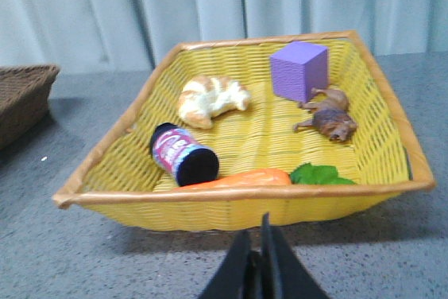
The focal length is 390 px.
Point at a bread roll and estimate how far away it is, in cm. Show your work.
Position in the image: (210, 99)
Opposite edges: (178, 115), (239, 83)
Size in the image = sqrt((239 - 178)^2 + (115 - 83)^2) = 69 px
Actual size ≈ 9.5 cm
Depth = focal length * actual size / size in the image = 390 * 9.5 / 69 = 53.7 cm
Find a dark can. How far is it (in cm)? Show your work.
Position in the image: (184, 154)
Opposite edges: (166, 171), (197, 142)
Size in the image = sqrt((197 - 166)^2 + (171 - 142)^2) = 42 px
Actual size ≈ 4.1 cm
Depth = focal length * actual size / size in the image = 390 * 4.1 / 42 = 38.1 cm
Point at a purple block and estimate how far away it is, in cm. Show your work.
Position in the image: (299, 70)
Opposite edges: (271, 71), (328, 71)
Size in the image = 328 - 271 = 57 px
Actual size ≈ 8.0 cm
Depth = focal length * actual size / size in the image = 390 * 8.0 / 57 = 54.7 cm
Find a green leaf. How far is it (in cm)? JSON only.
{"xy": [319, 176], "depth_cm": 32.5}
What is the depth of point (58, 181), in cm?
45.5
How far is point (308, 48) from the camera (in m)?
0.543
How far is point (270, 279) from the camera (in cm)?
8.6
